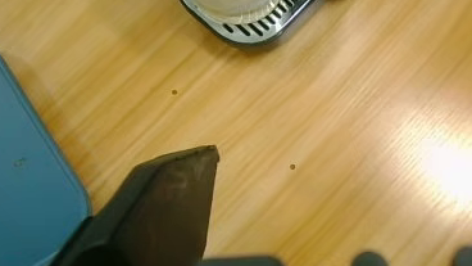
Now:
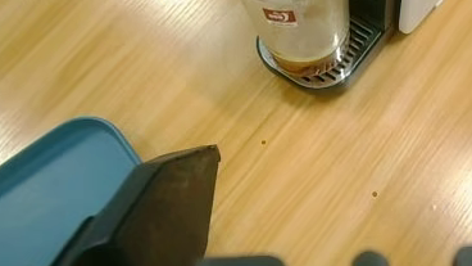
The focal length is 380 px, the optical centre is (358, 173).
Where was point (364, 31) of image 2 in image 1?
out of view
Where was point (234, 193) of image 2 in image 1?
[136, 146]
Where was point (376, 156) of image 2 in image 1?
[299, 125]
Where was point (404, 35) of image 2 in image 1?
out of view
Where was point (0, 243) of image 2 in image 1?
out of view
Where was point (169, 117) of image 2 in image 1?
[63, 46]
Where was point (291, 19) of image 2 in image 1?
out of view
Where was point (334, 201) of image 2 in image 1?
[248, 168]
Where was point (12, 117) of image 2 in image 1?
out of view
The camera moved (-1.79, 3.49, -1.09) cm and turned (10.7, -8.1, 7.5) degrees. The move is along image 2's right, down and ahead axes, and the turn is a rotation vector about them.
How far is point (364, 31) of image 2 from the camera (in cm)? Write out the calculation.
Match in image 1: out of view, so can't triangulate
Depth ≈ 29.7 cm
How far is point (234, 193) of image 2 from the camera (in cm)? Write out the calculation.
Match in image 1: (136, 146)
Lens distortion: small
With the camera's turn undone = (136, 146) rotated by (-10.7, 8.1, -7.5) degrees = (204, 241)
Disparity in y = 241 − 193 = 48 px
Pixels from centre = 241 − 173 = 68 px
Depth = (focal length × move down − pixels from centre × move ahead) / disparity = (380 × 3.49 − 68 × (-1.09)) / 48 = (1326.2 − (-74.12)) / 48 = 1400.32 / 48 = 29.2 cm
